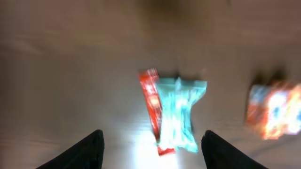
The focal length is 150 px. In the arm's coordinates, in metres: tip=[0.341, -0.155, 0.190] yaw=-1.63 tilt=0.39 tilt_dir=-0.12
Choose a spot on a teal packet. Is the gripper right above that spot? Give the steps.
Teal packet: pixel (178, 112)
Spot straight below the gripper: (148, 95)
Gap right in the image ≈ 0.058 m
Gap up in the image ≈ -0.030 m
Image right, in the arm's axes = (cos(yaw), sin(yaw)) = (cos(-1.63), sin(-1.63)) = (-0.059, -0.998)
Image up, in the arm's axes = (-sin(yaw), cos(yaw)) = (0.998, -0.059)
Move = gap right × image right + gap up × image up = 0.058 × (-0.059, -0.998) + (-0.030) × (0.998, -0.059) = (-0.033, -0.056) m
New position = tip + move = (0.341, -0.155) + (-0.033, -0.056) = (0.308, -0.211) m
Distance to move = √((-0.033)² + (-0.056)²) = 0.065 m
Lined up (within 0.02 m)? 0.065 ≥ 0.02, so no
